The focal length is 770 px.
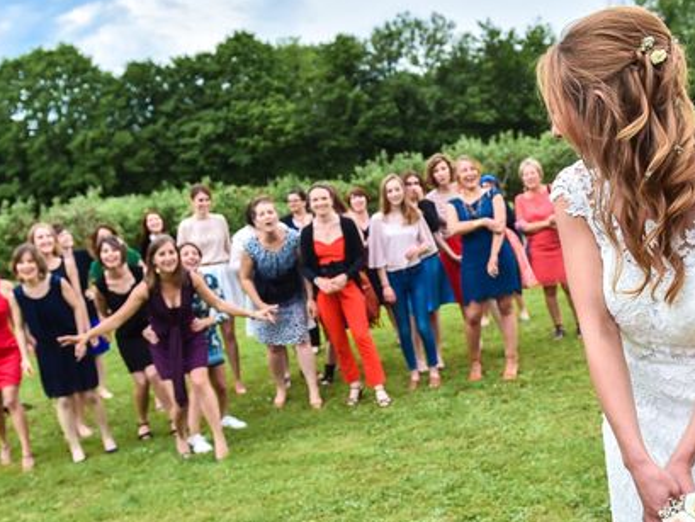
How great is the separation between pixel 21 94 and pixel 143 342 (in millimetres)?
51829

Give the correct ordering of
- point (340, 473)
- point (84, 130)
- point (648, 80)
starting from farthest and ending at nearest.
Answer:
point (84, 130) > point (340, 473) > point (648, 80)

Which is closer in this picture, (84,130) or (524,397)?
(524,397)

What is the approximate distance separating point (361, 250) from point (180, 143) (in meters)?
47.3

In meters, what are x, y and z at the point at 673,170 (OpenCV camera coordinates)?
(0.85, -0.23, 2.00)

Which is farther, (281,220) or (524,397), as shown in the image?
(281,220)

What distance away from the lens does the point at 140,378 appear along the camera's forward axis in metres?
8.12

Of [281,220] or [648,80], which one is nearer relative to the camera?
[648,80]

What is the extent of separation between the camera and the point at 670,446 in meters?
2.30

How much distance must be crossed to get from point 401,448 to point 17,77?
55.7 metres

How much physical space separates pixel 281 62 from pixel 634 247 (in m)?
59.9

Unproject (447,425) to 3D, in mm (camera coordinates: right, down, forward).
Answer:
(916, 1506, 6954)

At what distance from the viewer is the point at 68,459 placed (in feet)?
25.6

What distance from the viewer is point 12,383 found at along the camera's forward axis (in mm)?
7742

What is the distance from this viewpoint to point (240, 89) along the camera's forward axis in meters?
55.5

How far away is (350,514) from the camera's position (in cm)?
527

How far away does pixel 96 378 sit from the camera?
7.80 meters

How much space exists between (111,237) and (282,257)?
5.76 feet

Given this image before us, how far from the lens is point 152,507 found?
19.7 ft

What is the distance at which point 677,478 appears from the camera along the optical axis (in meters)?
2.07

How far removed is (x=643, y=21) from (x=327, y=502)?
4.34 metres

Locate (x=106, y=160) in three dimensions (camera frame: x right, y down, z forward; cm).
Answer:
(-1580, -651, 5188)

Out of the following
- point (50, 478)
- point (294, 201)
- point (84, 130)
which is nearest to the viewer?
point (50, 478)
